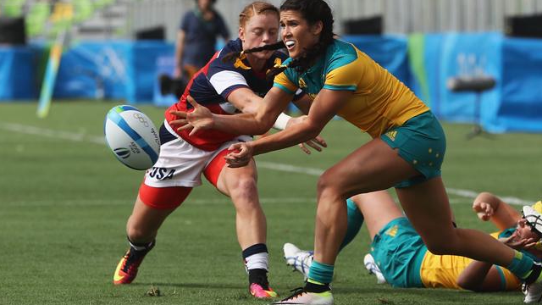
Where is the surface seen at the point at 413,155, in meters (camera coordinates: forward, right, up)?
(12.98, 0.76, -0.02)

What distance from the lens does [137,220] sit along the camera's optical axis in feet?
52.1

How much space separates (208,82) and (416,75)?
37.8 metres

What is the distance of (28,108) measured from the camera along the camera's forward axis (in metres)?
65.1

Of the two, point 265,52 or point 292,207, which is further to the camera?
point 292,207

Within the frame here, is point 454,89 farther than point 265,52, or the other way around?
point 454,89

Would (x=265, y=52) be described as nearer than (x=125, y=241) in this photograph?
Yes

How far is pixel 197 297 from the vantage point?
14187 mm

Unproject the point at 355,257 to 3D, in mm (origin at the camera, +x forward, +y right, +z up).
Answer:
(17969, 623, -773)

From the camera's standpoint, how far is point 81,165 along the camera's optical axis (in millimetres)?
32687

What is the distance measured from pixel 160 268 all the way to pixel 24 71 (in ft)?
196

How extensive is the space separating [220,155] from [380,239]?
1.18 m

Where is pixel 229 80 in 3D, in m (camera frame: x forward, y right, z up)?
(15.06, -0.26, 0.44)

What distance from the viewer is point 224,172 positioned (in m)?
15.2

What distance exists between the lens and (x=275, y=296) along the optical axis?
14.2 meters

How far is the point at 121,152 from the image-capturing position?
1505 cm

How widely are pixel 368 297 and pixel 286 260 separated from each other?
2.41 m

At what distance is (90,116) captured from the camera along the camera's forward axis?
5659 cm

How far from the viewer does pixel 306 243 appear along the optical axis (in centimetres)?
1922

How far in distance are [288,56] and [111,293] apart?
6.54 feet

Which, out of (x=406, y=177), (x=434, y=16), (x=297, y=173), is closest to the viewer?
(x=406, y=177)

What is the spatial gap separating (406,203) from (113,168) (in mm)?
19087

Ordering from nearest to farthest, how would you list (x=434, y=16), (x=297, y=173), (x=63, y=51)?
(x=297, y=173), (x=434, y=16), (x=63, y=51)
